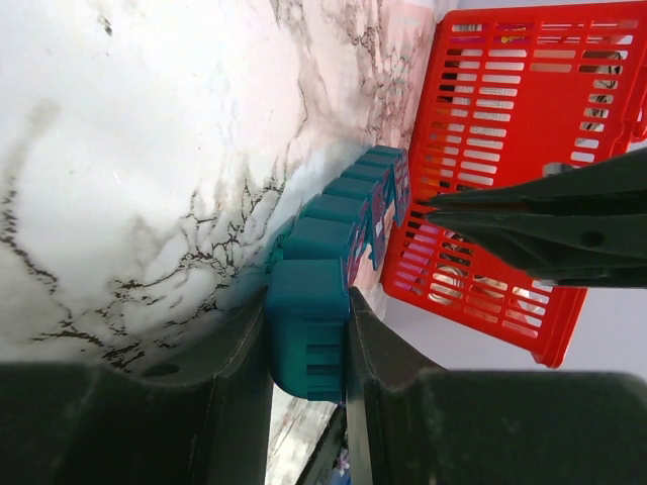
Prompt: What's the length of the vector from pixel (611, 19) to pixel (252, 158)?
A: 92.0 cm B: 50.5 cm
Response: B: 50.5 cm

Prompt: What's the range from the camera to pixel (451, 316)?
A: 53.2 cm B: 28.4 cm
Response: A: 53.2 cm

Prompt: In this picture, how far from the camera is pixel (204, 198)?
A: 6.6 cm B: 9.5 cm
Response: B: 9.5 cm

